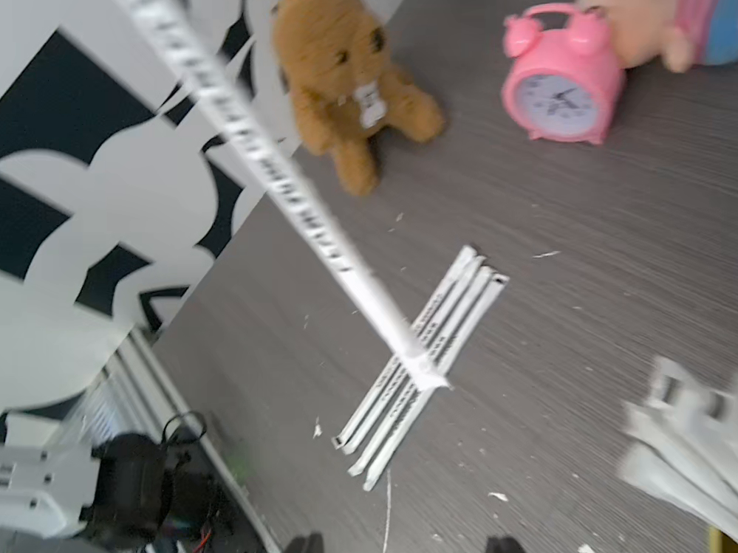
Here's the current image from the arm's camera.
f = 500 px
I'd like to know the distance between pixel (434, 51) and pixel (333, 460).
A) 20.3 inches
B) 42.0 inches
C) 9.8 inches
A) 20.3 inches
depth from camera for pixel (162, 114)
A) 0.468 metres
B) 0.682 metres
B) 0.682 metres
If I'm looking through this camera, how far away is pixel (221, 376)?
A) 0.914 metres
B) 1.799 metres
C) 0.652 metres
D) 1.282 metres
C) 0.652 metres
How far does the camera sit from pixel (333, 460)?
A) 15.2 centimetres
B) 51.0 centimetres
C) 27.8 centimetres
B) 51.0 centimetres
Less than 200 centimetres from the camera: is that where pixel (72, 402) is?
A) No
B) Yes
B) Yes
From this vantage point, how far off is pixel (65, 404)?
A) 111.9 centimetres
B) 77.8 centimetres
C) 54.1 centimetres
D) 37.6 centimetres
B) 77.8 centimetres
